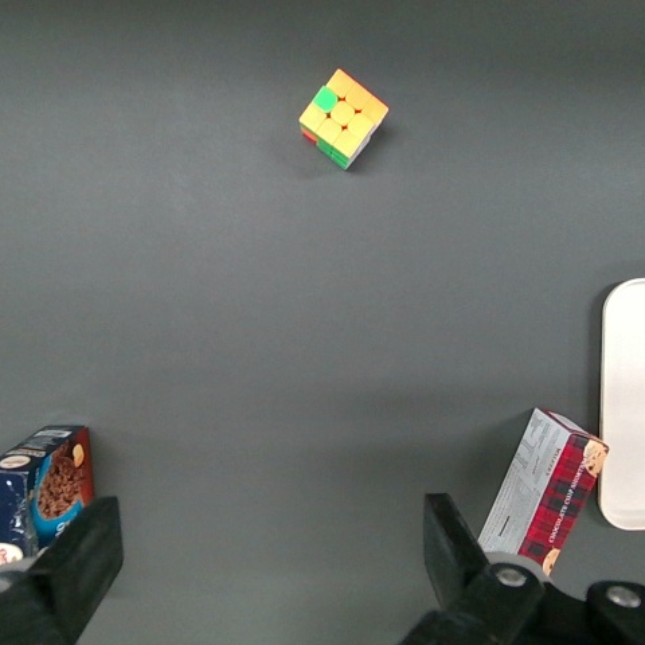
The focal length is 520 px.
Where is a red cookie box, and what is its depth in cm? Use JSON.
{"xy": [543, 492], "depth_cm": 46.6}
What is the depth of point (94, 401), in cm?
54.8
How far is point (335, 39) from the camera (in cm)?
50.0
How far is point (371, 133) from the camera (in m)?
0.51
